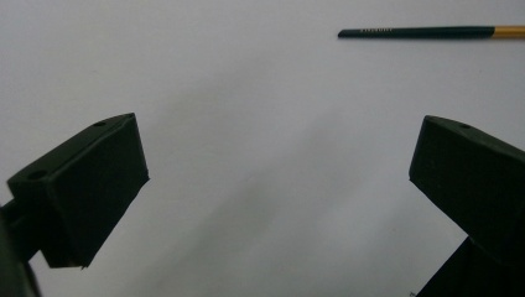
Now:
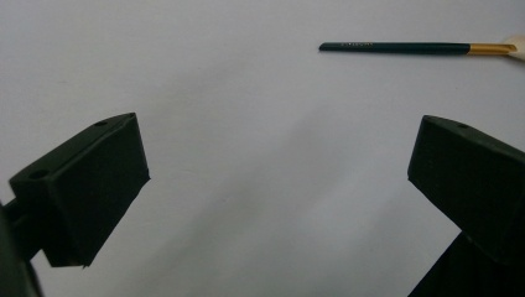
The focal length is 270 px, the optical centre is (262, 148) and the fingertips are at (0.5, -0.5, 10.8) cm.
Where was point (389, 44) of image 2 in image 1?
[409, 29]
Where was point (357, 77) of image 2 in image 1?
[376, 63]
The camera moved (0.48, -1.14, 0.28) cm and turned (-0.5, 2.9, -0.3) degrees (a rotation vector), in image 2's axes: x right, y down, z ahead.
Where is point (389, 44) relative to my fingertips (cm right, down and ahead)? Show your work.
In image 1: (409, 29)
Lens distortion: small
Corrected for the turn = (409, 29) rotated by (0.5, -2.9, 0.3) degrees = (393, 30)
Disparity in y = 30 - 44 = -14 px
Pixels from centre = 30 - 148 = -118 px
Depth = (focal length × move down - pixels from centre × move ahead) / disparity = (270 × (-1.14) - (-118) × 0.28) / (-14) = (-307.8 - (-33.04)) / (-14) = -274.76 / (-14) = 19.6 cm
Right of the camera ≈ 9.3 cm
Down from the camera ≈ -7.7 cm
Offset = (right, down, depth) - fingertips = (9.3, -7.7, 19.6) - (0.5, -0.5, 10.8) = (8.8, -7.2, 8.8) cm
Would closing now pinch that exact spot? no
